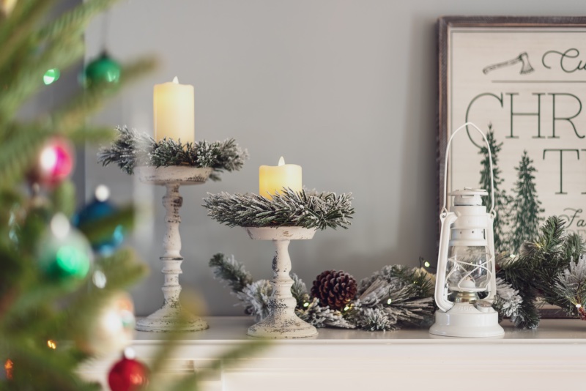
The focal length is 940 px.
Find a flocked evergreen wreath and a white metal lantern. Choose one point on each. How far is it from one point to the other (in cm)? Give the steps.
Flocked evergreen wreath: at (281, 209), depth ~ 165.0 cm
White metal lantern: at (466, 263), depth ~ 173.3 cm
Offset in the image plane ~ 35.2 cm
Depth offset = 173.3 - 165.0 = 8.3 cm
Straight-line distance = sqrt(offset in the image plane**2 + depth offset**2) = sqrt(35.2**2 + 8.3**2) = 36.2 cm
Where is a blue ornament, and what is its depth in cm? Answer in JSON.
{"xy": [97, 215], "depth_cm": 92.2}
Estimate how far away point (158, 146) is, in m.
1.689
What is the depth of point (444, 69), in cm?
191.9
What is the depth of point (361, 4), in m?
1.952
